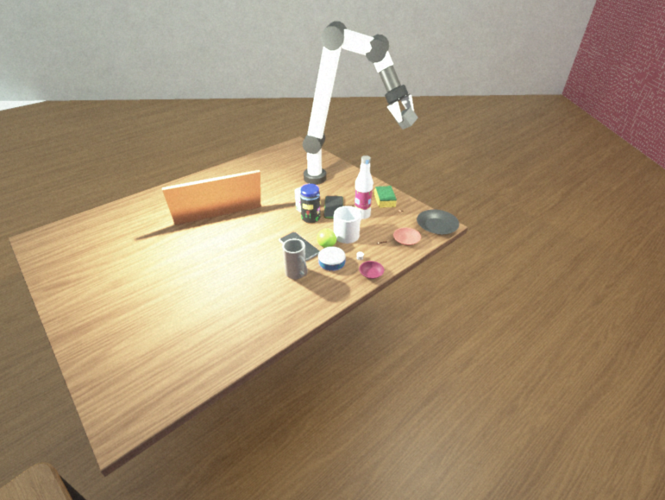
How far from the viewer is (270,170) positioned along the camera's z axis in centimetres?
174.9

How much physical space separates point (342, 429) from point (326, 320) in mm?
700

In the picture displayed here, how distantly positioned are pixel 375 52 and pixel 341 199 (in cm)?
52.4

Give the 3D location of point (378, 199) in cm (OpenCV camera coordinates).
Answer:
(17.5, -19.2, 153.9)

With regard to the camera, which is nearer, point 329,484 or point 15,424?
point 329,484

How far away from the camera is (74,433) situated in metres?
1.564

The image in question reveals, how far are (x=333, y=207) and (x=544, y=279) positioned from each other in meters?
1.419

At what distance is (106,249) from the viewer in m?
1.339

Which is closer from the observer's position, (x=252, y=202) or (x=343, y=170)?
(x=252, y=202)

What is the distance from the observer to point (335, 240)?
1.324 metres

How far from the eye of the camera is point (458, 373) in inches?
70.03

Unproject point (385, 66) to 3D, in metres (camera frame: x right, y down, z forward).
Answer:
(0.180, -0.629, 1.375)

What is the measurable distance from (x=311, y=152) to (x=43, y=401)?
1.513m

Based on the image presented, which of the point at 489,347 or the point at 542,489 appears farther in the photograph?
the point at 489,347

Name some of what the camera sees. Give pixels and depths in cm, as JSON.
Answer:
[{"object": "plate", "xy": [437, 221], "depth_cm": 146.1}, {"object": "mug", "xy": [294, 259], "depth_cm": 118.1}, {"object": "jar", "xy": [310, 203], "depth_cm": 139.3}, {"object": "sponge", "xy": [385, 196], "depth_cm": 153.0}]

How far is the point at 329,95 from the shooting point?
56.73 inches

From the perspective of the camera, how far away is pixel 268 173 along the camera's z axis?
1.732 metres

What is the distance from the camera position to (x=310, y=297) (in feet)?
3.859
